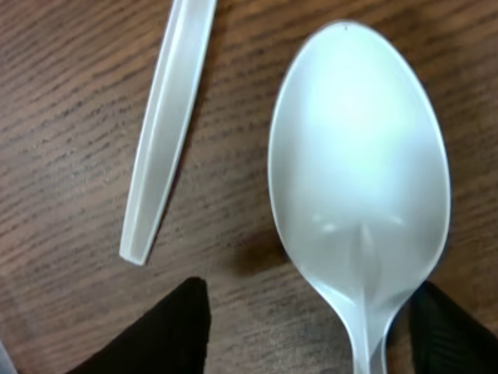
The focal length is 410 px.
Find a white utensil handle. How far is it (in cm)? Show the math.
Position in the image: (177, 77)
Edges: (152, 87), (194, 97)
Span in the image = √((194 - 152)² + (97 - 87)²) = 43 px
True span ≈ 1.1 cm
Depth = focal length × true span / span in the image = 410 × 1.1 / 43 = 10.5 cm
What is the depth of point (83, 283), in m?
0.11
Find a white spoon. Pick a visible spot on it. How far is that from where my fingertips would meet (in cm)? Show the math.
Where the fingertips would meet: at (307, 298), depth ≈ 9.5 cm
White spoon: at (358, 170), depth ≈ 8.6 cm
Ahead = object depth - fingertip depth = 8.6 - 9.5 = -0.9 cm
Right of the fingertips ≈ 1.1 cm
Down from the fingertips ≈ -3.0 cm
Distance = √(ahead² + right² + down²) = √((-0.9)² + 1.1² + (-3.0)²) = 3.3 cm
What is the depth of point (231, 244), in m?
0.10
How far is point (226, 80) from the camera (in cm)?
9.7
